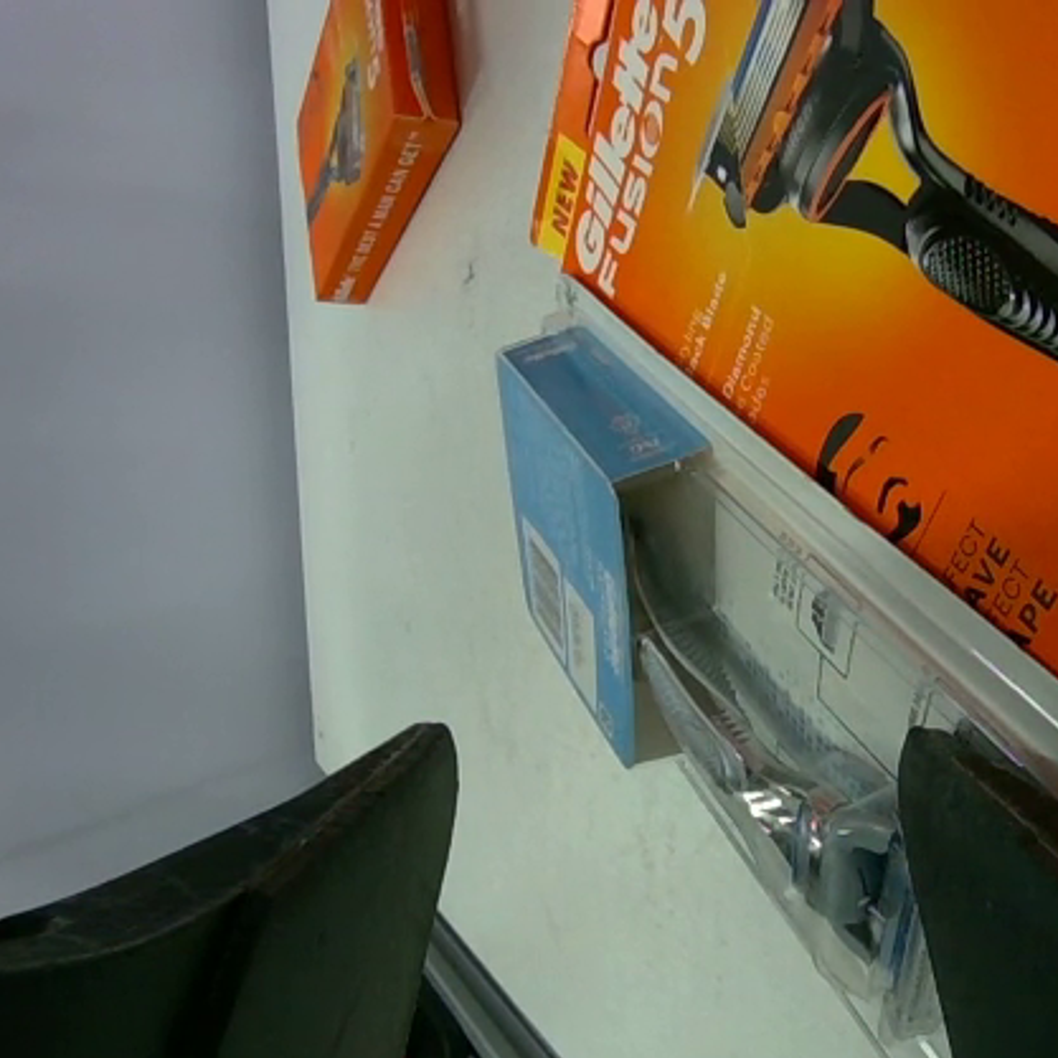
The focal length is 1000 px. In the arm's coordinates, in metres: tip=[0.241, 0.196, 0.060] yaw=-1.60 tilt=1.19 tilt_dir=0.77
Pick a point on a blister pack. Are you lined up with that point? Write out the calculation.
Blister pack: pixel (762, 724)
Spot straight below the gripper: (850, 701)
Gap right in the picture: about -0.026 m
Gap up in the picture: about -0.011 m
Picture right, in the arm's axes = (cos(yaw), sin(yaw)) = (cos(-1.60), sin(-1.60)) = (-0.029, -1.000)
Picture up, in the arm's axes = (-sin(yaw), cos(yaw)) = (1.000, -0.029)
Move = gap right * picture right + gap up * picture up = -0.026 * (-0.029, -1.000) + (-0.011) * (1.000, -0.029) = (-0.010, 0.026) m
Goal = tip + move = (0.241, 0.196) + (-0.010, 0.026) = (0.231, 0.222) m
Length of the move = sqrt((-0.010)^2 + 0.026^2) = 0.028 m
Lined up (within 0.02 m)? 0.028 >= 0.02, so no
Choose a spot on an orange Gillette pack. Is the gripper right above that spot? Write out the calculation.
Orange Gillette pack: pixel (990, 280)
Spot straight below the gripper: (850, 701)
Gap right in the picture: about 0.026 m
Gap up in the picture: about 0.065 m
Picture right, in the arm's axes = (cos(yaw), sin(yaw)) = (cos(-1.60), sin(-1.60)) = (-0.029, -1.000)
Picture up, in the arm's axes = (-sin(yaw), cos(yaw)) = (1.000, -0.029)
Move = gap right * picture right + gap up * picture up = 0.026 * (-0.029, -1.000) + 0.065 * (1.000, -0.029) = (0.064, -0.028) m
Goal = tip + move = (0.241, 0.196) + (0.064, -0.028) = (0.305, 0.168) m
Length of the move = sqrt(0.064^2 + (-0.028)^2) = 0.070 m
Lined up (within 0.02 m)? 0.070 >= 0.02, so no
